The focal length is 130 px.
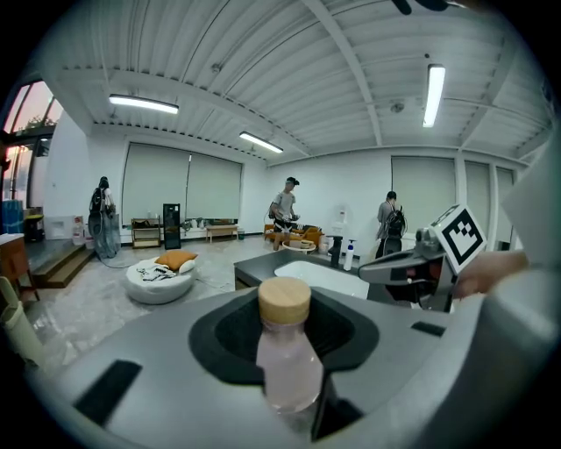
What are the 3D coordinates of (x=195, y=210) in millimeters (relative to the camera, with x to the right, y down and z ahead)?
(-2426, -353, 3304)

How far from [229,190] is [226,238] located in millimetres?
1475

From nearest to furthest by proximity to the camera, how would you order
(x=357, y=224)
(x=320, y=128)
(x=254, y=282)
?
(x=254, y=282) → (x=320, y=128) → (x=357, y=224)

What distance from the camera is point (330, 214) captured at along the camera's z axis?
3278 mm

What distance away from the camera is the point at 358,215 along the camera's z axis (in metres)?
2.841

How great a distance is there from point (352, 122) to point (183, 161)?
13.197 ft

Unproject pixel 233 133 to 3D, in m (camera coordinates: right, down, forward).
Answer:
(-1.163, -2.152, 2.719)

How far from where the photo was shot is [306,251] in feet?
6.605

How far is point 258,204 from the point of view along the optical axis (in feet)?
15.083

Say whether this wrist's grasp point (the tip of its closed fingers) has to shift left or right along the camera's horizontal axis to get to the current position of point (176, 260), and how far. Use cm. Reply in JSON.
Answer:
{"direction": "left", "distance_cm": 126.8}

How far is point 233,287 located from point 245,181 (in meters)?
3.424

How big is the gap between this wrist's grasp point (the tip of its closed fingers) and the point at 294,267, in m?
0.656

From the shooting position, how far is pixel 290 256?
2.785 feet

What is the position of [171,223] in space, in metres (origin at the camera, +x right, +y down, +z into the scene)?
(-2.372, -0.008, 2.361)

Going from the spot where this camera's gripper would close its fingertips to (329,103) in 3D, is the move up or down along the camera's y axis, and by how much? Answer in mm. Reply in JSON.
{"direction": "up", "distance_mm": 1942}

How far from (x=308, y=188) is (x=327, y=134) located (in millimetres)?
1519

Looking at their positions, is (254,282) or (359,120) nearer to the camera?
(254,282)

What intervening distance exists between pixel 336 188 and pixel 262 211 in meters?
2.662

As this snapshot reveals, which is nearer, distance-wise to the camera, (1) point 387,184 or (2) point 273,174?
(1) point 387,184

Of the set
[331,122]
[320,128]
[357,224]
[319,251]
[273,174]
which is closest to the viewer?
[331,122]

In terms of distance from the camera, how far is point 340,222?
2.962m

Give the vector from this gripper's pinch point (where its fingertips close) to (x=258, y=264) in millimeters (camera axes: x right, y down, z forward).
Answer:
(-137, 165, 576)

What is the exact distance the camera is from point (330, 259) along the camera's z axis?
9.330 feet

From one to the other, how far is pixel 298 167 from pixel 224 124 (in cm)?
234.3

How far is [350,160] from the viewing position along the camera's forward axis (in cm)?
287.9

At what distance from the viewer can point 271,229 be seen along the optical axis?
3.987m

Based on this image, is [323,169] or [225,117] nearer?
[225,117]
